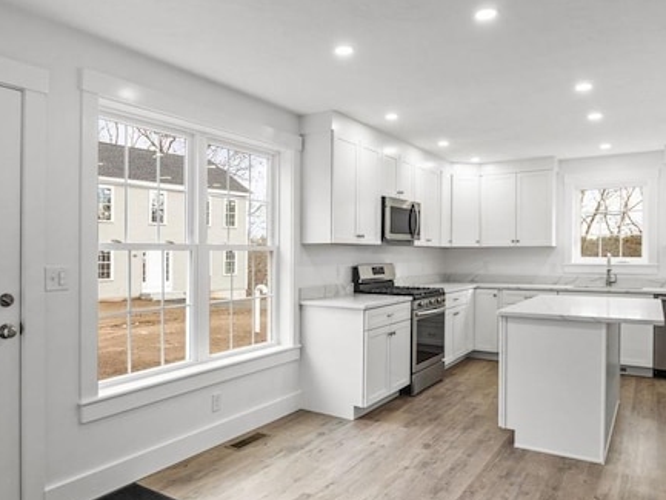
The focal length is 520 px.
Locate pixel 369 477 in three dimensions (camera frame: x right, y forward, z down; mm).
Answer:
(209, 2934, 1288)

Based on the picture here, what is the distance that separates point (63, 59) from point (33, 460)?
1.95m

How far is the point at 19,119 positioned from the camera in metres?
2.45

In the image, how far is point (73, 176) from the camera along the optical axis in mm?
2664

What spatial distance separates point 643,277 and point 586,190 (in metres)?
1.19

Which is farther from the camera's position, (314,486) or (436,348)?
(436,348)

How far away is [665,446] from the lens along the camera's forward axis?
11.1ft

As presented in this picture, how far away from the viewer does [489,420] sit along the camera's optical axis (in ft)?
12.8

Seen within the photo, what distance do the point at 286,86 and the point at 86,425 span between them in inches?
94.8

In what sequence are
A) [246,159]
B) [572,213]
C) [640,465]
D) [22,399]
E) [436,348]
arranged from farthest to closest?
[572,213] → [436,348] → [246,159] → [640,465] → [22,399]

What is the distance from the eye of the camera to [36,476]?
247cm

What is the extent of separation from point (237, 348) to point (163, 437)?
87 cm

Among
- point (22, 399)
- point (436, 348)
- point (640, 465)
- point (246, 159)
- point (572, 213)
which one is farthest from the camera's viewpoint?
point (572, 213)

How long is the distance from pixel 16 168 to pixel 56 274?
1.73 ft

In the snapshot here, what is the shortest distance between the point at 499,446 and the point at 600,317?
1082 mm

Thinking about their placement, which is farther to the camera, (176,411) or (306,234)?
(306,234)

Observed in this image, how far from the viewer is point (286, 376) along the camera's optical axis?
4.07 metres

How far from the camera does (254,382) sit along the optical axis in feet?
12.3

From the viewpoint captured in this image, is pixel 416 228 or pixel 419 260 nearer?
pixel 416 228

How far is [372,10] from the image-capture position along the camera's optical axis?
2484 mm

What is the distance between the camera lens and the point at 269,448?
3.35 metres

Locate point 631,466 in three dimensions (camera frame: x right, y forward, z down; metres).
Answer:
(1.77, 3.07, 1.29)

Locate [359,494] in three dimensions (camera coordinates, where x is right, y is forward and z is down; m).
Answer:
(0.14, 2.73, 1.29)
